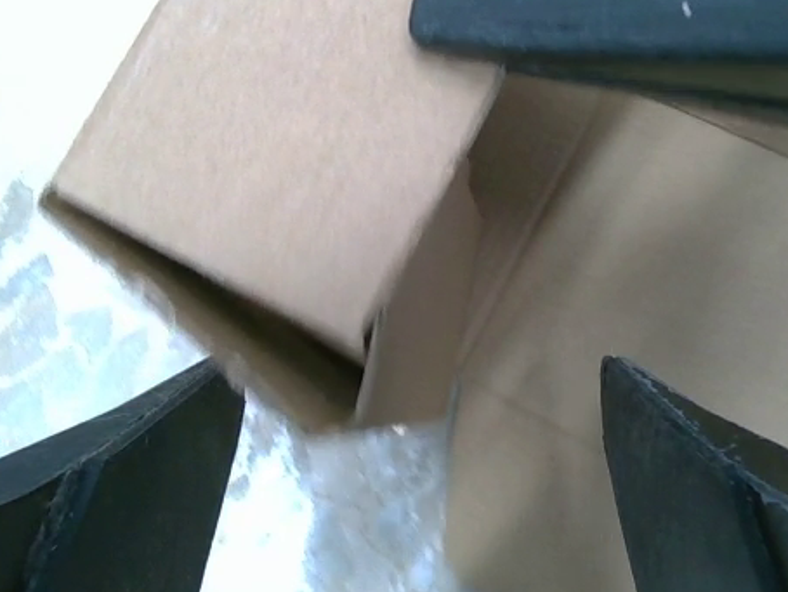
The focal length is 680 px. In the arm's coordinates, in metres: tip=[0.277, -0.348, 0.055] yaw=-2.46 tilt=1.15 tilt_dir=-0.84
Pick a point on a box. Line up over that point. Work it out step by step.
Box: pixel (278, 167)
Spot straight below the gripper: (419, 372)
Gap right in the image ≈ -0.011 m
Gap up in the image ≈ 0.019 m
Image right, in the arm's axes = (cos(yaw), sin(yaw)) = (cos(-2.46), sin(-2.46)) = (-0.777, -0.630)
Image up, in the arm's axes = (-sin(yaw), cos(yaw)) = (0.630, -0.777)
Move = gap right × image right + gap up × image up = -0.011 × (-0.777, -0.630) + 0.019 × (0.630, -0.777) = (0.021, -0.008) m
New position = tip + move = (0.277, -0.348) + (0.021, -0.008) = (0.298, -0.356) m
Length of the move = √(0.021² + (-0.008)²) = 0.022 m
Lined up before moving (within 0.02 m)? 0.022 ≥ 0.02, so no
